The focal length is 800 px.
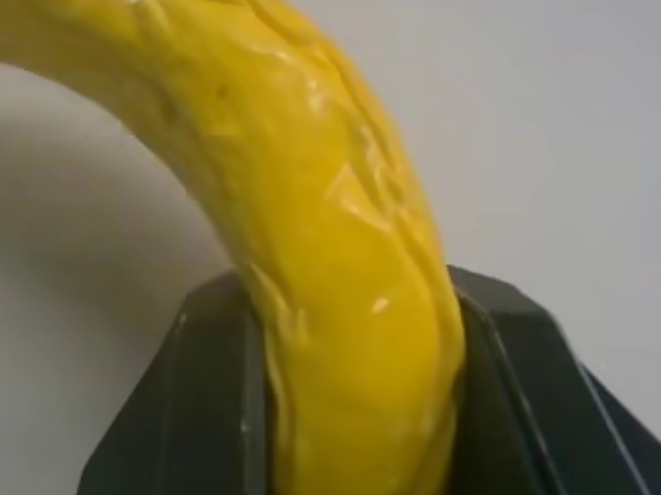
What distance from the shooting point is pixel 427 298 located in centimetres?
7.2

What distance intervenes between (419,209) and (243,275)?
18 mm

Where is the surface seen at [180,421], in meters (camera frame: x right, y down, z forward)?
(-0.012, 0.014, 0.062)

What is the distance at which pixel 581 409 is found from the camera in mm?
67

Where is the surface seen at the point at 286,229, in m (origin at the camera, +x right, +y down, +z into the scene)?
(-0.004, -0.002, 0.072)

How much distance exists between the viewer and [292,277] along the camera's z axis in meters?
0.072

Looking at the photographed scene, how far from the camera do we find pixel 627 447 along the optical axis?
0.215 feet

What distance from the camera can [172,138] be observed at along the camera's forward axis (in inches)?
3.24

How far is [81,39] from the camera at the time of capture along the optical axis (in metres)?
0.083

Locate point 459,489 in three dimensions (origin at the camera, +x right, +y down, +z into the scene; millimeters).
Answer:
(12, 22, 75)

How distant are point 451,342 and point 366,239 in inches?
0.47

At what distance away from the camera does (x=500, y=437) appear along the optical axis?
0.066 m

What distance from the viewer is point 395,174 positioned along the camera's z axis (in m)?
0.076

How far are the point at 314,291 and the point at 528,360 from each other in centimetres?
1.9

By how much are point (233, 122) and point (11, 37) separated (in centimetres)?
3.3

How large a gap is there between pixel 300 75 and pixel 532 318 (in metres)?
0.031

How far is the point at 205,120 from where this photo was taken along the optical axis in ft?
0.251

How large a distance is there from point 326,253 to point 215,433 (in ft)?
0.064
